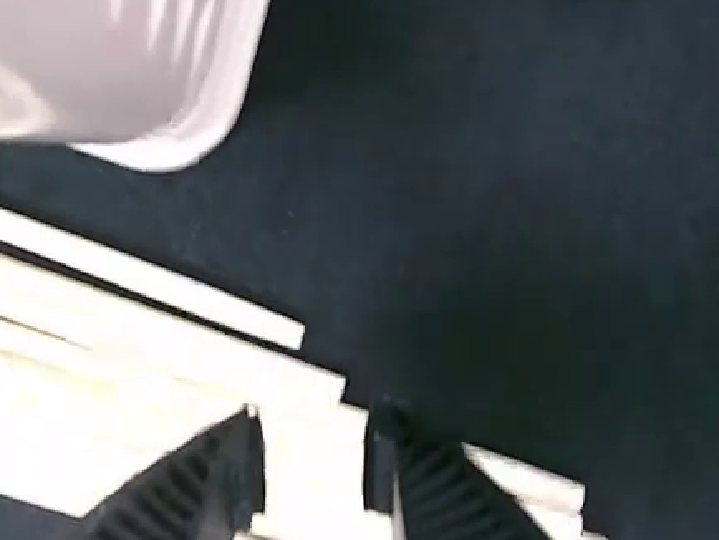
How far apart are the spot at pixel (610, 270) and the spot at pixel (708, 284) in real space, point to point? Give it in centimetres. Roughly 2.1 centimetres.
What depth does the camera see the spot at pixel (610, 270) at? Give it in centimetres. Roughly 16.6 centimetres.
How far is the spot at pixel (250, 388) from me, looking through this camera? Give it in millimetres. Roughly 160 millimetres.
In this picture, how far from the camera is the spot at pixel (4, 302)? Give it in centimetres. Roughly 15.1 centimetres.
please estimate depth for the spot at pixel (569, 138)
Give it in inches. Roughly 6.3 inches.
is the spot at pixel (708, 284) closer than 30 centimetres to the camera Yes.
